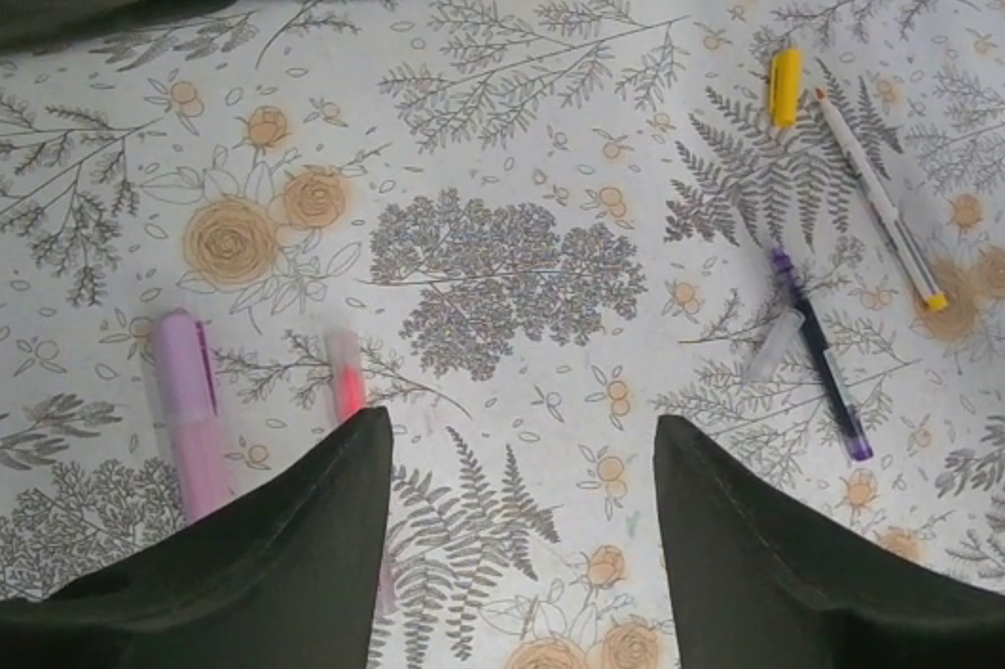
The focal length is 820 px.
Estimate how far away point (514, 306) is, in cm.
38.2
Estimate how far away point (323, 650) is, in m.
0.102
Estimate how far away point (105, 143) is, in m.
0.349
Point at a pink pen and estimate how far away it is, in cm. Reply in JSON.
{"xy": [177, 338], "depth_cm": 32.5}
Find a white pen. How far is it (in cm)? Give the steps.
Position in the image: (901, 241)
Edge pixels: (817, 88), (940, 310)
Size in the image = sqrt((940 - 817)^2 + (310 - 88)^2) = 254 px
True size: about 13.6 cm
Distance from the camera = focal length * true size / size in the image = 820 * 13.6 / 254 = 43.9 cm
